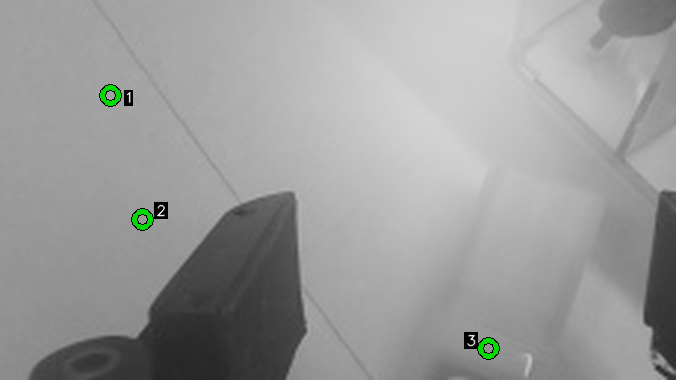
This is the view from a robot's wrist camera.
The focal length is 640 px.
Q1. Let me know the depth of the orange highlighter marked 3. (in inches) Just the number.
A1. 4.6

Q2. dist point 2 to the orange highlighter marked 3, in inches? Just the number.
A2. 3.5

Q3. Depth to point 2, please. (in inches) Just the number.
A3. 6.3

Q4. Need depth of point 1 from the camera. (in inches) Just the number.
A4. 7.1

